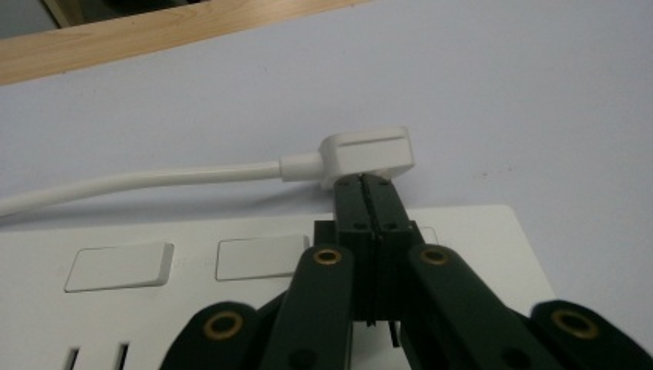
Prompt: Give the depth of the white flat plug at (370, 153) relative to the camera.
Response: I'd say 12.7 cm.

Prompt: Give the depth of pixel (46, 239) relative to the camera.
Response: I'd say 10.8 cm.

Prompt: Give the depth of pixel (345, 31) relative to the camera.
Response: I'd say 23.7 cm.

